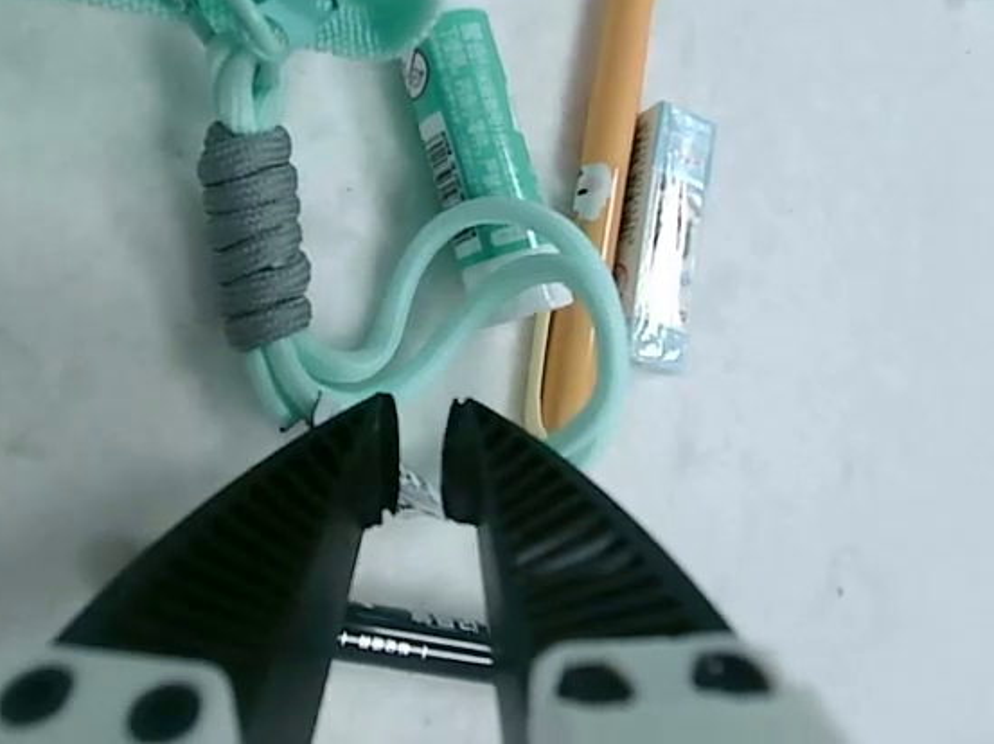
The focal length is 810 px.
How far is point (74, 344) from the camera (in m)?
0.132
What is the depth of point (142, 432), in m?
0.134
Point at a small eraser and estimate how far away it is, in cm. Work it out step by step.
Pixel: (662, 234)
Endpoints: (620, 230), (693, 240)
Size in pixels = √((693 − 620)² + (240 − 230)²) = 74 px
Real size ≈ 1.6 cm
Distance = focal length × real size ÷ size in pixels = 810 × 1.6 ÷ 74 = 17.5 cm
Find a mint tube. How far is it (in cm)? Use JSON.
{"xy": [475, 115], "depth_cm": 14.9}
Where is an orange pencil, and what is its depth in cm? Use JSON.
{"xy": [608, 150], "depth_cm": 17.5}
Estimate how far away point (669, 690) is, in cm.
7.6
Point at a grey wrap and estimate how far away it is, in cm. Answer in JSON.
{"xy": [252, 234], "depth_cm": 12.7}
